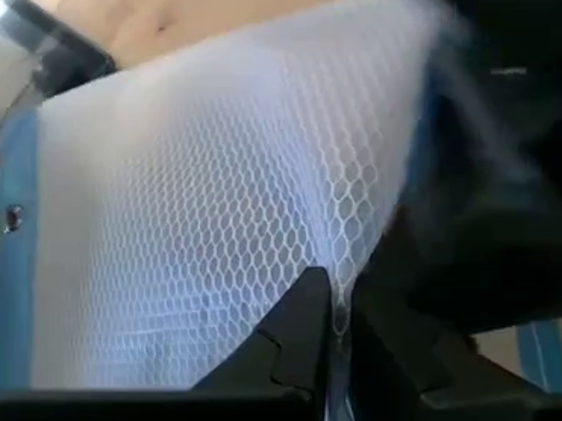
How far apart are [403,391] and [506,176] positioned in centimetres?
4.7

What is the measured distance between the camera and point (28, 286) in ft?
0.725

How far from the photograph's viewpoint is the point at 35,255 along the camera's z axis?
0.222 meters

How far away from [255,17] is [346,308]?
0.215 meters

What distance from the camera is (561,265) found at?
3.74 inches

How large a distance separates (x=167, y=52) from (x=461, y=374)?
9.72 inches

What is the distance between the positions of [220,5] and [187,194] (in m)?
0.145

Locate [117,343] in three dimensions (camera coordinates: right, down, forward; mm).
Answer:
(-61, 50, 185)

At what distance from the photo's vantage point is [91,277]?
0.201m

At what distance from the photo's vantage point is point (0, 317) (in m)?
0.228

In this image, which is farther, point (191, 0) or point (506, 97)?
point (191, 0)

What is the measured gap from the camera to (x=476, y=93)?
9.5cm

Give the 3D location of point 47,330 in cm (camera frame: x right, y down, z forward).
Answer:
(-9.9, 5.1, 20.9)

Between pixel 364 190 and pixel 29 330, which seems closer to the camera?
pixel 364 190

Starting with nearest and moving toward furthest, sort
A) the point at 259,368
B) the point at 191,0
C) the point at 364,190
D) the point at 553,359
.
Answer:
the point at 259,368 < the point at 364,190 < the point at 553,359 < the point at 191,0

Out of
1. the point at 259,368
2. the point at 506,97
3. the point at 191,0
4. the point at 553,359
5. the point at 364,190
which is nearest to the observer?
the point at 259,368

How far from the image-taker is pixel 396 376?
67mm

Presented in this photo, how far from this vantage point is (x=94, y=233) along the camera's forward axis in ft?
0.669

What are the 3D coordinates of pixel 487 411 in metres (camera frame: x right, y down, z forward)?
(0.019, 0.018, 0.045)

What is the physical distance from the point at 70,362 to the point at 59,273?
0.126 ft

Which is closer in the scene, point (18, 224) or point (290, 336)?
point (290, 336)

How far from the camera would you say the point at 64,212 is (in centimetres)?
21.6

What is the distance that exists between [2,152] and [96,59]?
0.070 meters
